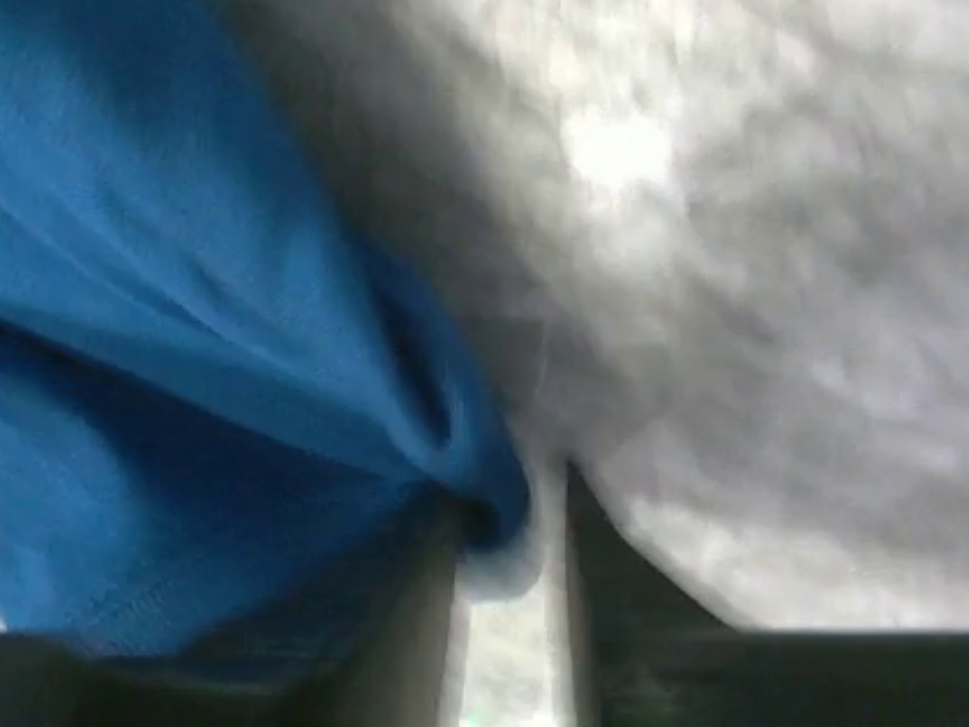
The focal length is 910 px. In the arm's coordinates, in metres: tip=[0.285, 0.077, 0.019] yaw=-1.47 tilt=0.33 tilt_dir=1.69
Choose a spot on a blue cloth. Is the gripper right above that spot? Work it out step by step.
Blue cloth: at (95, 335)
Going straight down, the gripper lands at: (509, 477)
Error right in the image ≈ -0.063 m
Error up in the image ≈ 0.024 m
Image right, in the arm's axes = (cos(yaw), sin(yaw)) = (cos(-1.47), sin(-1.47)) = (0.101, -0.995)
Image up, in the arm's axes = (-sin(yaw), cos(yaw)) = (0.995, 0.101)
Move = error right × image right + error up × image up = -0.063 × (0.101, -0.995) + 0.024 × (0.995, 0.101) = (0.018, 0.065) m
Goal = tip + move = (0.285, 0.077) + (0.018, 0.065) = (0.303, 0.142) m
Length of the move = √(0.018² + 0.065²) = 0.067 m
Lined up (within 0.02 m)? 0.067 ≥ 0.02, so no
